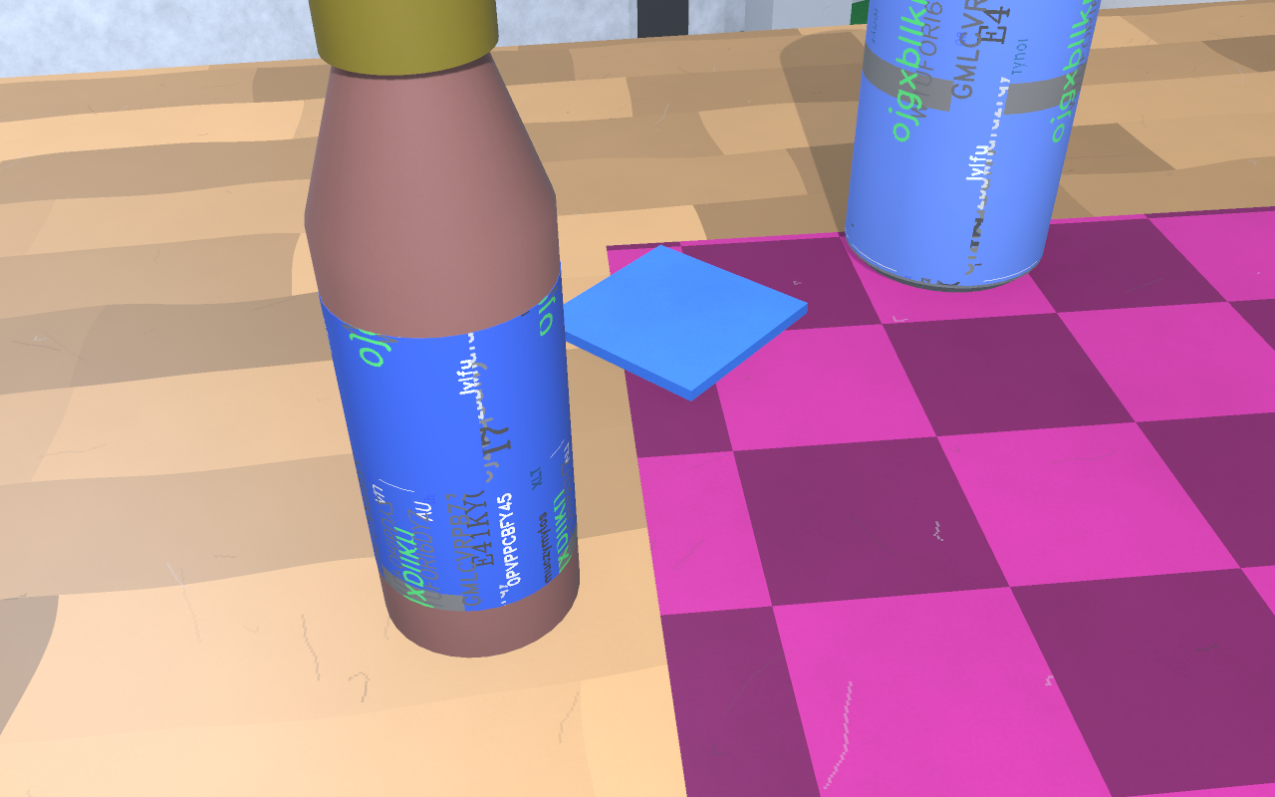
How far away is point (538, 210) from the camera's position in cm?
20.0

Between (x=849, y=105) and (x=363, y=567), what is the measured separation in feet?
1.038

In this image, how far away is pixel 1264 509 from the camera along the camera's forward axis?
0.283m

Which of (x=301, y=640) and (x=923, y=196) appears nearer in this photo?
(x=301, y=640)

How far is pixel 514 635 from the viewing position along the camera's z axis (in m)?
0.248

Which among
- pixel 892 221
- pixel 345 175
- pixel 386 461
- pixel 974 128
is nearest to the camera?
pixel 345 175

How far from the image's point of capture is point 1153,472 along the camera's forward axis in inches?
11.61

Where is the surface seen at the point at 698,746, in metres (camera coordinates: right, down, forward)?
(0.012, 0.071, 0.230)

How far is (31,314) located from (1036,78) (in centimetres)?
31.7

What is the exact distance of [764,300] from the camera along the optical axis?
35.8cm

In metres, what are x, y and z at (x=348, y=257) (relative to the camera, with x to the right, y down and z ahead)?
(-0.049, -0.024, 0.192)

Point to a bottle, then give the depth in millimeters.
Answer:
(444, 323), 197 millimeters

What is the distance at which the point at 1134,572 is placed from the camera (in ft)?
0.875

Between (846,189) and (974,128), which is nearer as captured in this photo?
(974,128)

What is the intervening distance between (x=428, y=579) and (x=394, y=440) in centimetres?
3.7

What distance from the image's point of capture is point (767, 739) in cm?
23.1

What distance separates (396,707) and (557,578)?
4.3cm

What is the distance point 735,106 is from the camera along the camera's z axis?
49.1cm
